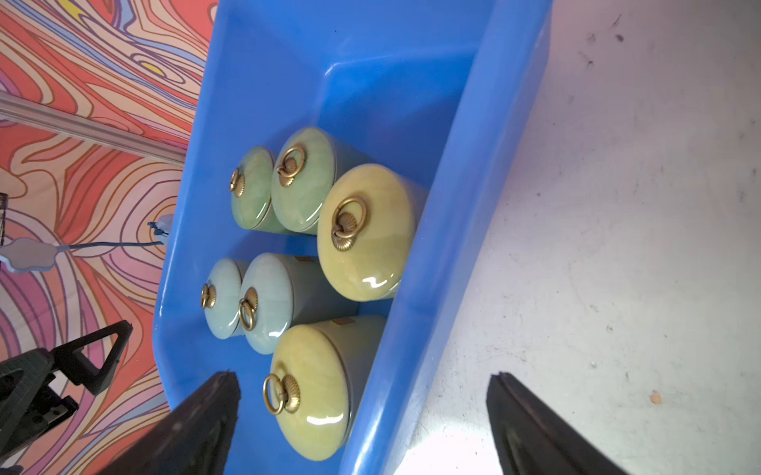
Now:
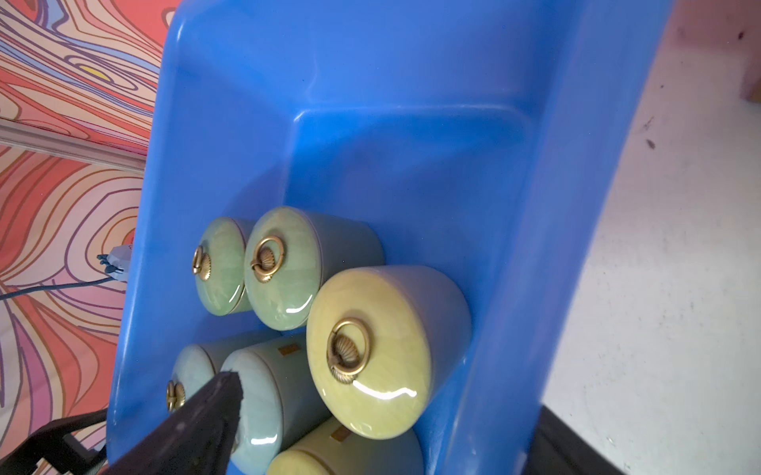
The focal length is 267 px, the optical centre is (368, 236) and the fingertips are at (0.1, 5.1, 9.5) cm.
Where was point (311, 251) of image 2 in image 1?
[327, 156]
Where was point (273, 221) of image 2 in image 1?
[298, 137]
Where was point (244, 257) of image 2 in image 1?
[270, 170]
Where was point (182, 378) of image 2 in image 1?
[215, 282]
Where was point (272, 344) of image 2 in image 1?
[289, 254]
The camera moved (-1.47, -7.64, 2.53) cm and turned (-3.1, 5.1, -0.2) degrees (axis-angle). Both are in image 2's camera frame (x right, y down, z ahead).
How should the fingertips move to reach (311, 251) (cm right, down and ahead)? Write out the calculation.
In image 1: (327, 156)
Lens distortion: small
Corrected for the turn = (327, 156) rotated by (3.1, -5.1, 0.2) degrees = (302, 138)
Shift in y = 138 - 251 = -113 px
Pixels from centre = 138 - 236 = -98 px
Depth = (focal length * move down - pixels from centre * move ahead) / shift = (267 * (-7.64) - (-98) * 2.53) / (-113) = (-2039.88 - (-247.94)) / (-113) = -1791.94 / (-113) = 15.9 cm
Right of the camera = (x - centre x) * depth / focal length = (311 - 368) * 15.9 / 267 = -3.4 cm
Down from the camera = (y - centre y) * depth / focal length = (251 - 236) * 15.9 / 267 = 0.9 cm
Offset = (right, down, depth) - fingertips = (-3.4, 0.9, 15.9) - (0.1, 5.1, 9.5) = (-3.5, -4.2, 6.4) cm
Between the fingers? no
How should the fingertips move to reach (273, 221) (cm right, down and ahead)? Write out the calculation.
In image 1: (298, 137)
Lens distortion: small
Corrected for the turn = (298, 137) rotated by (3.1, -5.1, 0.2) degrees = (270, 117)
Shift in y = 117 - 221 = -104 px
Pixels from centre = 117 - 236 = -119 px
Depth = (focal length * move down - pixels from centre * move ahead) / shift = (267 * (-7.64) - (-119) * 2.53) / (-104) = (-2039.88 - (-301.07)) / (-104) = -1738.81 / (-104) = 16.7 cm
Right of the camera = (x - centre x) * depth / focal length = (273 - 368) * 16.7 / 267 = -5.9 cm
Down from the camera = (y - centre y) * depth / focal length = (221 - 236) * 16.7 / 267 = -0.9 cm
Offset = (right, down, depth) - fingertips = (-5.9, -0.9, 16.7) - (0.1, 5.1, 9.5) = (-6.0, -6.0, 7.2) cm
Between the fingers? no
